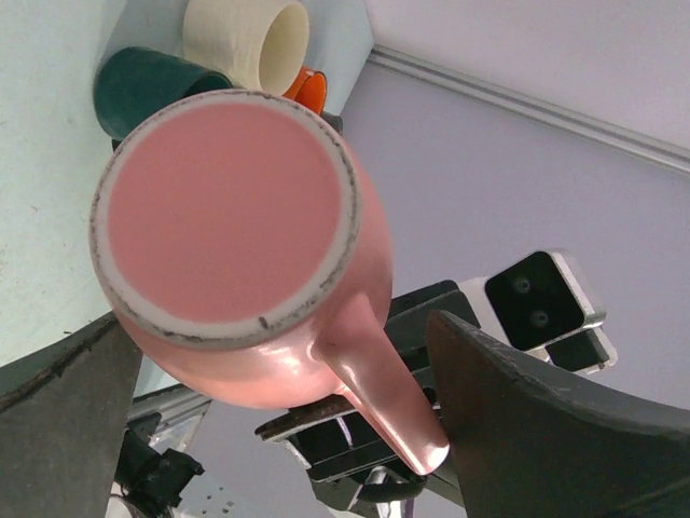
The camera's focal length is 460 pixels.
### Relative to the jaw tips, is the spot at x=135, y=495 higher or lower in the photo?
In the photo, the spot at x=135, y=495 appears lower than the jaw tips.

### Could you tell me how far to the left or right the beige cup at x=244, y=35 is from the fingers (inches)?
The horizontal offset in the image from the tool tip to the beige cup at x=244, y=35 is 1.7 in to the left.

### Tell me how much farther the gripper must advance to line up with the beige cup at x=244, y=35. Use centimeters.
Projected onto the approach axis, the distance from the fingertips to the beige cup at x=244, y=35 comes to 32.4 cm.

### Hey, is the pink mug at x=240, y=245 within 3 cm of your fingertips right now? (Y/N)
N

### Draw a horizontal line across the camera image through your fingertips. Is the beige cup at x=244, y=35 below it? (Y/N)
N.

